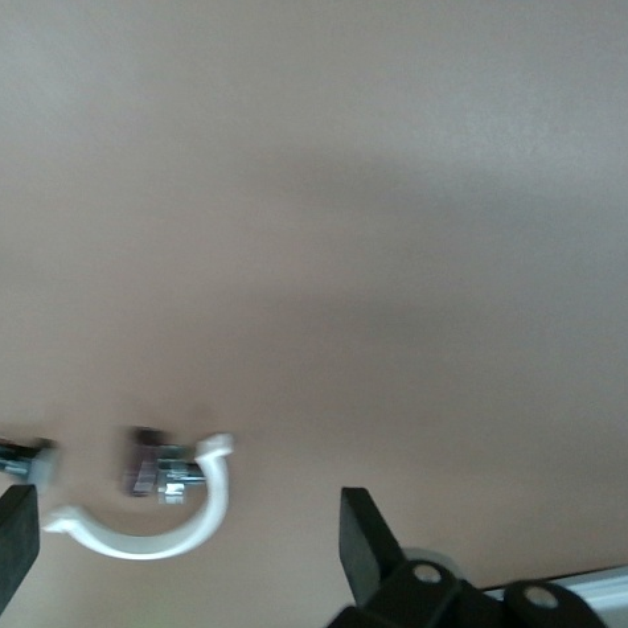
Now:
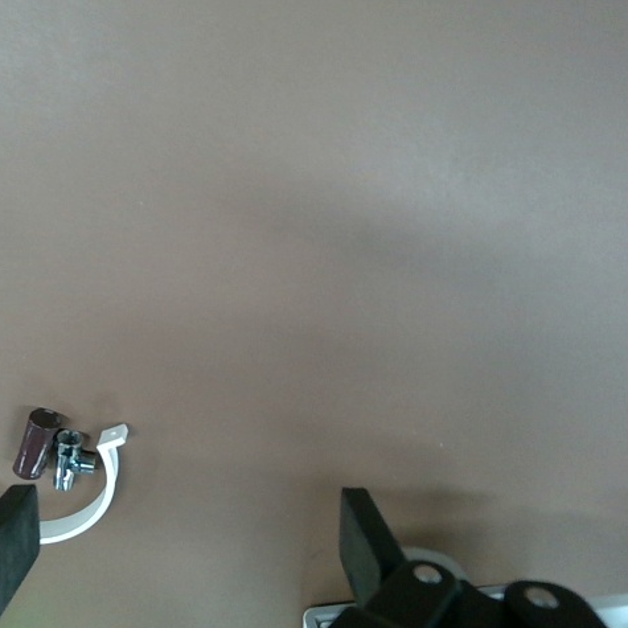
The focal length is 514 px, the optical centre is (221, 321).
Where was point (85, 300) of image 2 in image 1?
[170, 315]
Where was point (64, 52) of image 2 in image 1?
[119, 74]
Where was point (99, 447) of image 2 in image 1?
[198, 458]
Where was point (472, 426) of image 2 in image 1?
[596, 393]
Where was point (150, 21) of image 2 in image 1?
[199, 26]
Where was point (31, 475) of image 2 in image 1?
[140, 493]
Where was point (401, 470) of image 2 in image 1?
[520, 448]
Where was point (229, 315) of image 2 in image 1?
[316, 310]
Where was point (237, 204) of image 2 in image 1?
[310, 195]
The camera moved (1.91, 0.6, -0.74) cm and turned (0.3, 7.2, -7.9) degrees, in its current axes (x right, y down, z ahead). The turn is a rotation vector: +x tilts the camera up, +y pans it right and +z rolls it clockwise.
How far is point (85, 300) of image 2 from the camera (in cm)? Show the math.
In image 1: (170, 315)
Lens distortion: small
With the camera's turn undone = (170, 315) rotated by (-0.3, -7.2, 7.9) degrees = (105, 306)
Disparity in x = 105 - 85 = 20 px
Pixels from centre = 105 - 221 = -116 px
Depth = (focal length * move right - pixels from centre * move ahead) / disparity = (514 * 1.91 - (-116) * (-0.74)) / 20 = (981.74 - 85.84) / 20 = 895.9 / 20 = 44.8 cm
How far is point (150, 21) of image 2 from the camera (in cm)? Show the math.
In image 1: (199, 26)
Lens distortion: small
With the camera's turn undone = (199, 26) rotated by (-0.3, -7.2, 7.9) degrees = (175, 22)
Disparity in x = 175 - 150 = 25 px
Pixels from centre = 175 - 221 = -46 px
Depth = (focal length * move right - pixels from centre * move ahead) / disparity = (514 * 1.91 - (-46) * (-0.74)) / 25 = (981.74 - 34.04) / 25 = 947.7 / 25 = 37.9 cm
